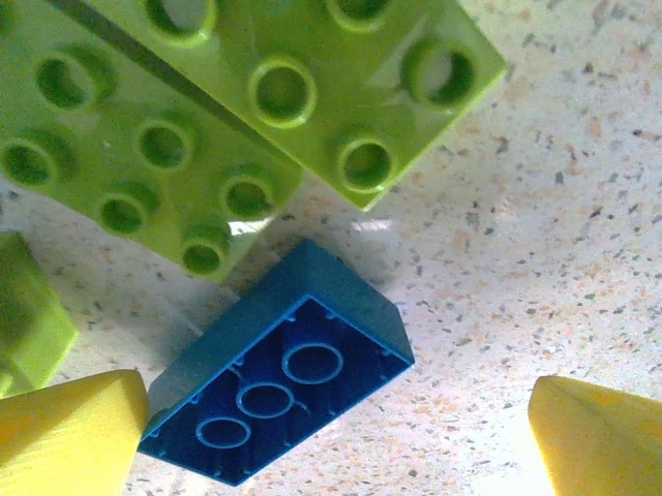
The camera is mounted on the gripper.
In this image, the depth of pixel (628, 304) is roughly 0.114 m.
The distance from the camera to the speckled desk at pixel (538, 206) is 0.094 m.
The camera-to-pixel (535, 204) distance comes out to 0.094 m.
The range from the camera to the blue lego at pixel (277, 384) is 0.088 m.
